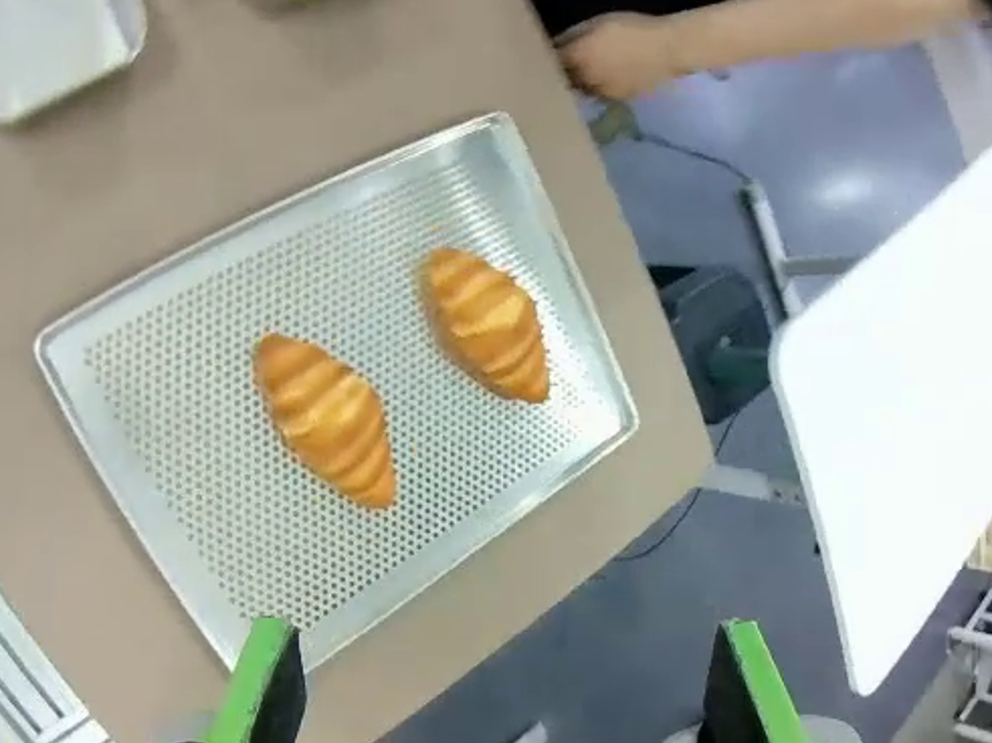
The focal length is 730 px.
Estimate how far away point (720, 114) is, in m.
1.93
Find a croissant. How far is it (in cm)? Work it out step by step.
Position in the image: (328, 412)
Edge pixels: (257, 344), (395, 483)
Size in pixels = √((395 − 257)² + (483 − 344)²) = 196 px
Actual size ≈ 13.9 cm
Distance from the camera = focal length × actual size / size in pixels = 730 × 13.9 / 196 = 51.8 cm
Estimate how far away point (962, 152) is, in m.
2.79
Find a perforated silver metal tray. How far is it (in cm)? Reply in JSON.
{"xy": [148, 366], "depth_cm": 45.3}
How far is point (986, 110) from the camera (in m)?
2.91
